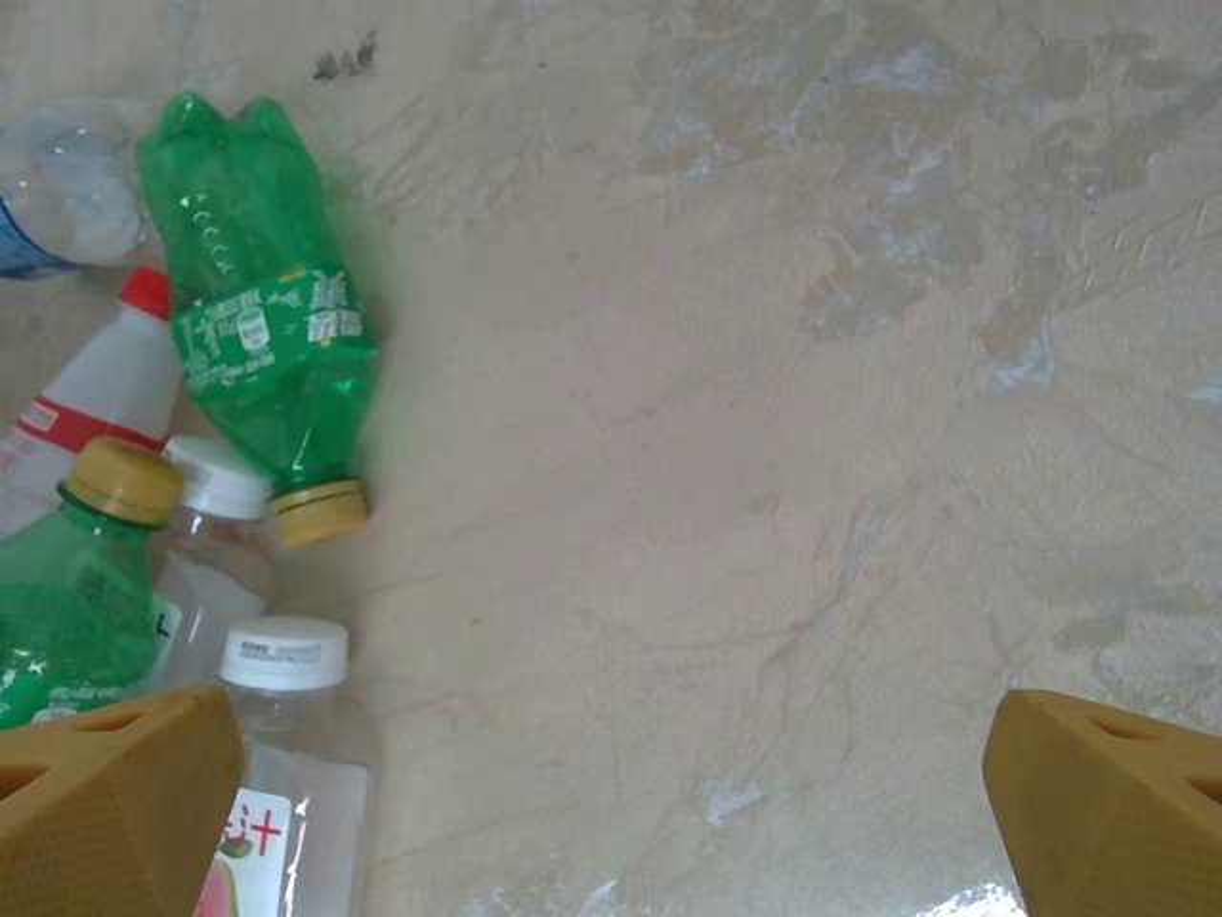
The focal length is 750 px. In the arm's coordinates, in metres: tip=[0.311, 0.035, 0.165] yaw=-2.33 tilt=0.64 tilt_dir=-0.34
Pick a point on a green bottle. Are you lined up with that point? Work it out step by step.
Green bottle: at (273, 339)
Spot straight below the gripper: (755, 611)
Error right in the picture ~ -0.156 m
Error up in the picture ~ 0.090 m
Picture right, in the arm's axes = (cos(yaw), sin(yaw)) = (cos(-2.33), sin(-2.33)) = (-0.688, -0.725)
Picture up, in the arm's axes = (-sin(yaw), cos(yaw)) = (0.725, -0.688)
Move = error right * picture right + error up * picture up = -0.156 * (-0.688, -0.725) + 0.090 * (0.725, -0.688) = (0.173, 0.051) m
Target = tip + move = (0.311, 0.035) + (0.173, 0.051) = (0.484, 0.086) m
Distance to move = sqrt(0.173**2 + 0.051**2) = 0.180 m
Lined up (within 0.02 m)? 0.180 >= 0.02, so no
